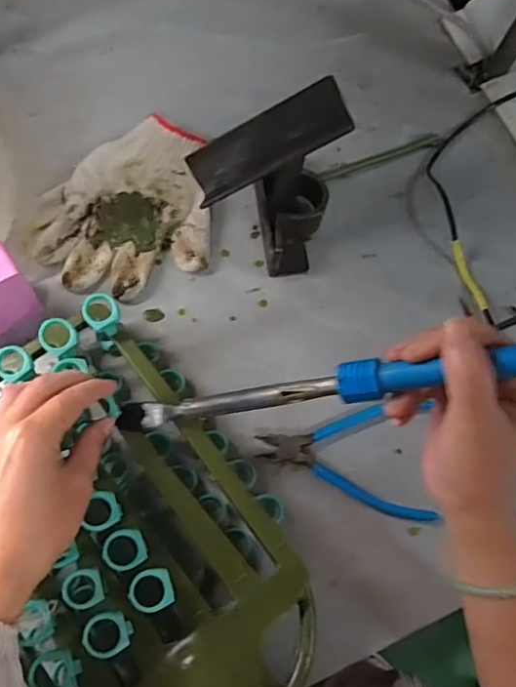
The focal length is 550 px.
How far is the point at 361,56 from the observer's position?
2.253ft

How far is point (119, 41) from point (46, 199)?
0.229 metres

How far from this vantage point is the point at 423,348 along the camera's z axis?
1.009 feet

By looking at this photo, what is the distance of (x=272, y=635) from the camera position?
0.388 m

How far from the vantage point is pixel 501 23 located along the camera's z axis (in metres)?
0.661

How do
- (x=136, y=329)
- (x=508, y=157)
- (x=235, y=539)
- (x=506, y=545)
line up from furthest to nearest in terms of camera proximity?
(x=508, y=157) → (x=136, y=329) → (x=235, y=539) → (x=506, y=545)

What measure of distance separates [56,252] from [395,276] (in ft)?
1.027

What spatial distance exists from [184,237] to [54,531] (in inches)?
11.74

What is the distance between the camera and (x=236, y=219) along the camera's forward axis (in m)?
0.545

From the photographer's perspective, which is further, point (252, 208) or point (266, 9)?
point (266, 9)

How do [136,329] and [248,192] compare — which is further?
[248,192]

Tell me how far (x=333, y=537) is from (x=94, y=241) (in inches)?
13.13

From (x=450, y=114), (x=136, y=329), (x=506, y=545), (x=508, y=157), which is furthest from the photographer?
(x=450, y=114)

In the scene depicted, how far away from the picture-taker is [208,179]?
0.491 meters

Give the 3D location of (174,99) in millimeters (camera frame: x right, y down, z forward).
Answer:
(-91, -256, 615)

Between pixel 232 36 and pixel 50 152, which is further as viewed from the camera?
pixel 232 36

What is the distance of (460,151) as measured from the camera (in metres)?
0.598

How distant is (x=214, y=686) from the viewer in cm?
32.0

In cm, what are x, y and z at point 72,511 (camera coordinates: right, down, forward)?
(-11.2, 10.2, 31.8)

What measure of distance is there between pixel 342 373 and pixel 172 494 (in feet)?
0.506

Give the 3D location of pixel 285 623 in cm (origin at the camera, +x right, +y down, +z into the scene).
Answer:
(2.0, 21.1, 39.2)

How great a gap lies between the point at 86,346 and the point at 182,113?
29.0cm

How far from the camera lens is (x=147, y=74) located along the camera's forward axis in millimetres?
620
